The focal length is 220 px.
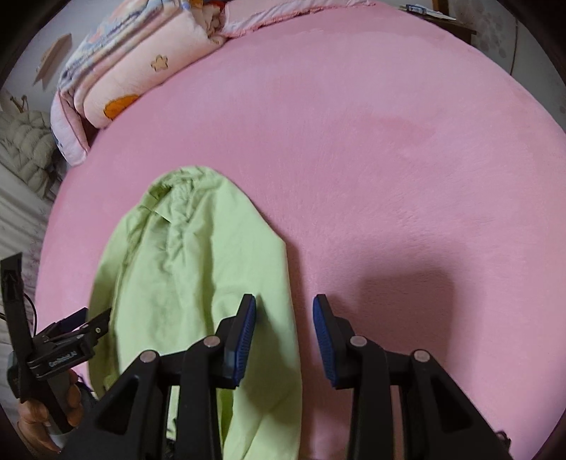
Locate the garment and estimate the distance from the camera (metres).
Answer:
(184, 265), 0.152 metres

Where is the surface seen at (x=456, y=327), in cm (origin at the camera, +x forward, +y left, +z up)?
(10.4, -11.6, -5.7)

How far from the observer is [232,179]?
0.209 meters

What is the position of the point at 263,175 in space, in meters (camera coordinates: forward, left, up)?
(0.199, 0.020, 0.065)

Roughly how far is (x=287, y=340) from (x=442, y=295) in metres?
0.108

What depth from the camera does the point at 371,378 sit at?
0.188 ft

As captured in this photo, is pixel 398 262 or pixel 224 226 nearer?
pixel 398 262

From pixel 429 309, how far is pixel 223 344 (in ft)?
0.415

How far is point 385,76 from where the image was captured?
0.682 ft

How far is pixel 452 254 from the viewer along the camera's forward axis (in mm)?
122

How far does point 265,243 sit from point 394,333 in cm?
10.6

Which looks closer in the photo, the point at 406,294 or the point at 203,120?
the point at 406,294

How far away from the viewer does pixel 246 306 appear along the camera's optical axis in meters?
0.107

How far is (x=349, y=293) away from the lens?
13.8 centimetres

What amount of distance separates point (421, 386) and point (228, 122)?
320mm

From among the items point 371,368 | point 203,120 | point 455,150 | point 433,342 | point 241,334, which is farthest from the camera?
point 203,120

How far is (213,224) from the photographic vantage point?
0.175 metres

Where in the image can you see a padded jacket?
(25, 151)

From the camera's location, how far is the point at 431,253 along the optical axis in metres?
0.128

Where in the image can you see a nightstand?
[465, 32]

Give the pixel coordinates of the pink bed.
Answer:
(389, 141)
